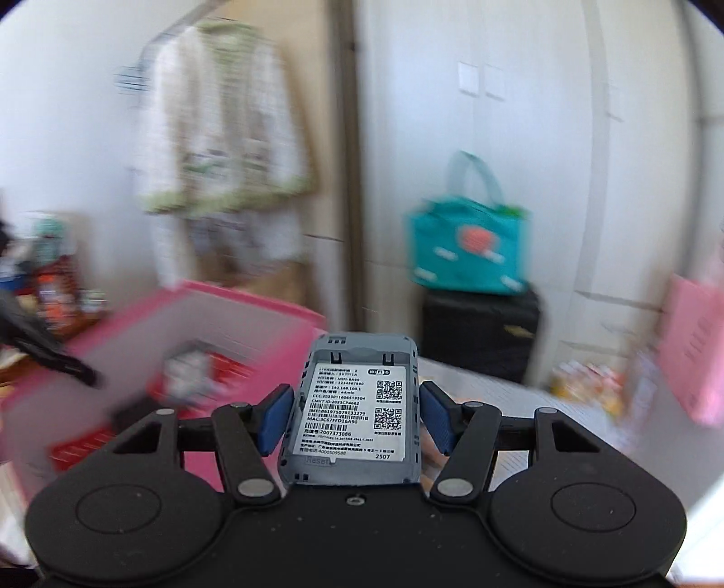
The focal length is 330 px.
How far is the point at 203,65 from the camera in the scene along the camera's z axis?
0.72 meters

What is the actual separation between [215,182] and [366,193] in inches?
18.86

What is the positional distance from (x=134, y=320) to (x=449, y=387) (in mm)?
381

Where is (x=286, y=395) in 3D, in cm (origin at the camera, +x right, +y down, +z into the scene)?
(-2.5, 3.0, 12.2)

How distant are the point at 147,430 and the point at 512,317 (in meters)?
0.87

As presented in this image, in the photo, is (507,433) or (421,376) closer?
(507,433)

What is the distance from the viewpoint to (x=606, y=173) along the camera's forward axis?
2.303 feet

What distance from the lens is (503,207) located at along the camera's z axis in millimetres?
833

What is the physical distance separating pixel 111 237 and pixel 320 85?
1.08 meters

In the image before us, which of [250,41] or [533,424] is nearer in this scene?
[533,424]

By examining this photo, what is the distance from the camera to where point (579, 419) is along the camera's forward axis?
0.995 ft

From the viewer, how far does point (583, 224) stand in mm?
802

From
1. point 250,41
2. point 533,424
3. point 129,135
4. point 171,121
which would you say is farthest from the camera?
point 129,135

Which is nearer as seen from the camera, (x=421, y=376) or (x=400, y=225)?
(x=421, y=376)

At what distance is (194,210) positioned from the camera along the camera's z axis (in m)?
0.89

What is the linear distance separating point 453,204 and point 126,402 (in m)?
0.85

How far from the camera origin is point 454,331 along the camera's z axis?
875mm

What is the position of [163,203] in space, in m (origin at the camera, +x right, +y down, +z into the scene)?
(-0.526, -0.308, 0.787)

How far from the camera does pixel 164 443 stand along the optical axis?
68mm

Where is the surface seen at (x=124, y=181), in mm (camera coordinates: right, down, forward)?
(-1014, -593, 1148)

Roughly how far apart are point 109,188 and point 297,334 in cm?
139.1

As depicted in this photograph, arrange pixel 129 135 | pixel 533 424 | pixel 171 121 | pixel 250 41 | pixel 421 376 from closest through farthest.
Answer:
1. pixel 533 424
2. pixel 421 376
3. pixel 171 121
4. pixel 250 41
5. pixel 129 135

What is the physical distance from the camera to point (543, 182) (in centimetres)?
80.4
